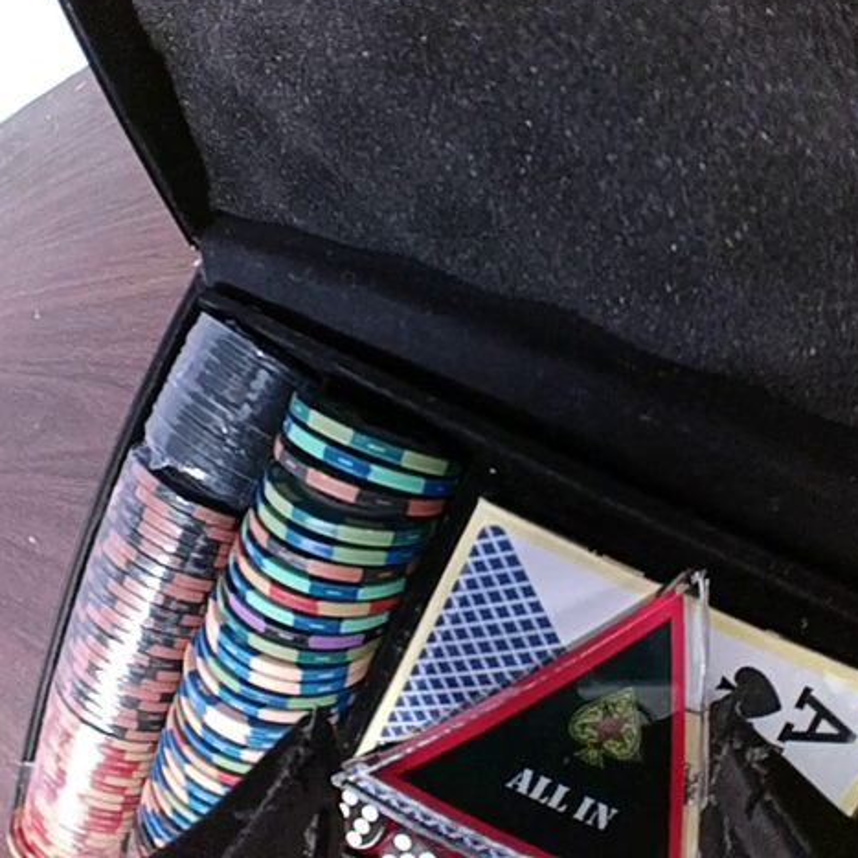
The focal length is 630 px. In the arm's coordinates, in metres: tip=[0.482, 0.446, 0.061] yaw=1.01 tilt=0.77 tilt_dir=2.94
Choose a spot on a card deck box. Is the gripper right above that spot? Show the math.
Card deck box: at (496, 623)
Going straight down, the gripper lands at: (534, 736)
Gap right in the picture ≈ -0.007 m
Gap up in the picture ≈ 0.020 m
Picture right, in the arm's axes = (cos(yaw), sin(yaw)) = (cos(1.01), sin(1.01)) = (0.532, 0.847)
Picture up, in the arm's axes = (-sin(yaw), cos(yaw)) = (-0.847, 0.532)
Move = gap right × picture right + gap up × picture up = -0.007 × (0.532, 0.847) + 0.020 × (-0.847, 0.532) = (-0.021, 0.005) m
Goal = tip + move = (0.482, 0.446) + (-0.021, 0.005) = (0.461, 0.451) m
Distance to move = √((-0.021)² + 0.005²) = 0.022 m
Lined up (within 0.02 m)? 0.022 ≥ 0.02, so no
